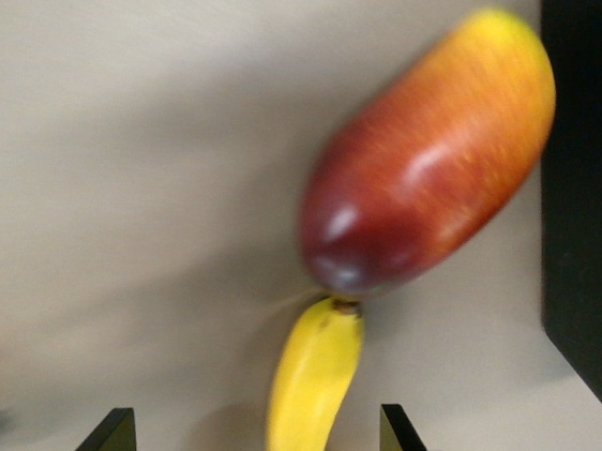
> In the image, should the banana @ (311,415) move up or down to reach the mango-like fruit @ (427,158)?
Up
> The banana @ (311,415) is fixed in place. Closer to the camera or farther from it: which way does the mango-like fruit @ (427,158) have to go to reach it?
Farther
> Spatially speaking, is the gripper on the right-hand side of the banana @ (311,415)?
No
> in the image, relative to the banana @ (311,415), is the mango-like fruit @ (427,158) left or right?
Right
